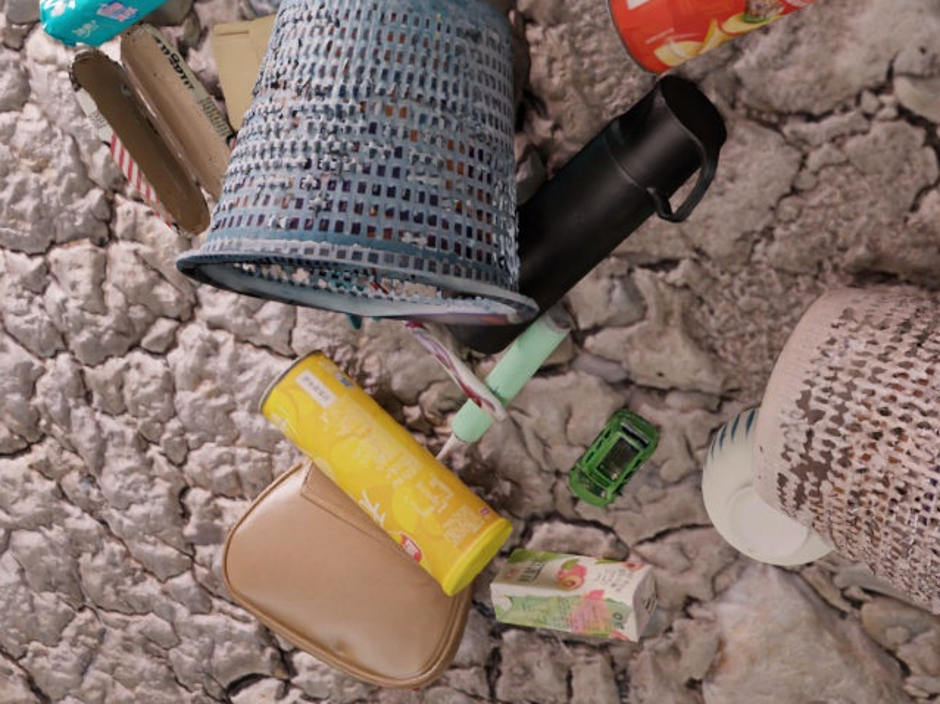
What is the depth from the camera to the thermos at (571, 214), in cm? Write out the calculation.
Edges: (459, 343), (716, 108)
Real span across the line of sight ≈ 23.7 cm
Span in the image = √((716 - 459)² + (343 - 108)²) = 348 px
Focal length ≈ 1350 px
Depth = focal length · real span / span in the image = 1350 · 23.7 / 348 = 91.9 cm
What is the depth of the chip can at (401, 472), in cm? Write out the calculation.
Edges: (278, 378), (485, 567)
Real span across the line of sight ≈ 21.9 cm
Span in the image = √((485 - 278)² + (567 - 378)²) = 280 px
Depth = focal length · real span / span in the image = 1350 · 21.9 / 280 = 105.6 cm
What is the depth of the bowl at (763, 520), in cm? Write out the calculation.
Edges: (725, 423), (802, 565)
Real span across the line of sight ≈ 11.5 cm
Span in the image = √((802 - 725)² + (565 - 423)²) = 162 px
Depth = focal length · real span / span in the image = 1350 · 11.5 / 162 = 95.8 cm
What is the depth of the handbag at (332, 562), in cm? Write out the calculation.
Edges: (246, 510), (448, 667)
Real span across the line of sight ≈ 20.9 cm
Span in the image = √((448 - 246)² + (667 - 510)²) = 256 px
Depth = focal length · real span / span in the image = 1350 · 20.9 / 256 = 110.2 cm
